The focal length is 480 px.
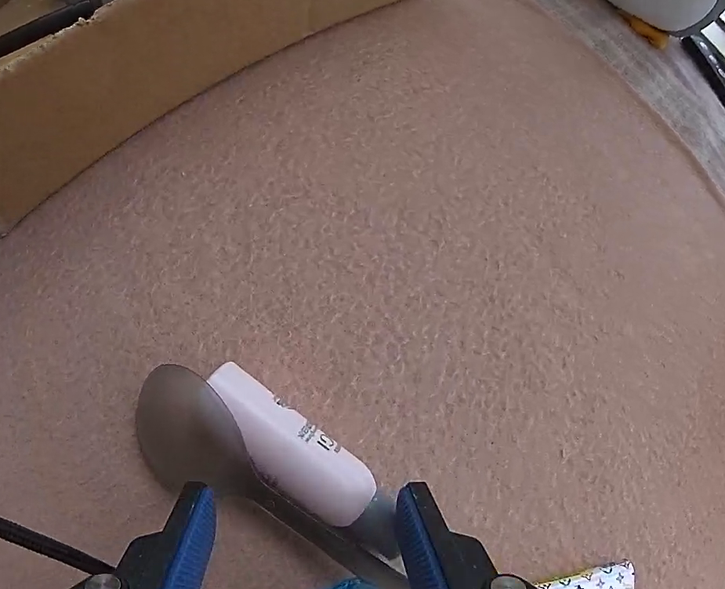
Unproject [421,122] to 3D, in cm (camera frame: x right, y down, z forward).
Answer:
(2.5, -7.0, 18.8)

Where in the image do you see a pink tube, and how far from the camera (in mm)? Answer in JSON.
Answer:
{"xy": [295, 449], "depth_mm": 118}

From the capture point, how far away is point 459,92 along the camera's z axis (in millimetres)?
199

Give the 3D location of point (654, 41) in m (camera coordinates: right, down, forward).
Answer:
(0.212, -0.189, 0.267)

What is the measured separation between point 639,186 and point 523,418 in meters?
0.135

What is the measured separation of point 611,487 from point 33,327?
208mm

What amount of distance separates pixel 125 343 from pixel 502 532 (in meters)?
0.134

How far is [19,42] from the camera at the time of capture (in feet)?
0.504

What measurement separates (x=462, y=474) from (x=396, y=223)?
0.284 feet

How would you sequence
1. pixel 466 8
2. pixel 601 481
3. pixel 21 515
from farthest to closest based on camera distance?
pixel 466 8, pixel 601 481, pixel 21 515

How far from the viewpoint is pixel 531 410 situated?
6.00 inches

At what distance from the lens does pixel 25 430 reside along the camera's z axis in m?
0.121

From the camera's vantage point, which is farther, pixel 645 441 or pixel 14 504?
pixel 645 441

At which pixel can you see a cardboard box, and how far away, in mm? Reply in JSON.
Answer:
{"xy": [161, 52], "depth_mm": 138}

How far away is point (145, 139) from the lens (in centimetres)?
16.5

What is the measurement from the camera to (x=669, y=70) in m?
0.261

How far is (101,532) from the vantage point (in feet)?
0.376

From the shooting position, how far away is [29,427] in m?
0.121

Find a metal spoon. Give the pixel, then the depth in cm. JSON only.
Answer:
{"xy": [193, 425], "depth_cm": 11.7}

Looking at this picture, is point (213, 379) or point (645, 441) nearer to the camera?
point (213, 379)
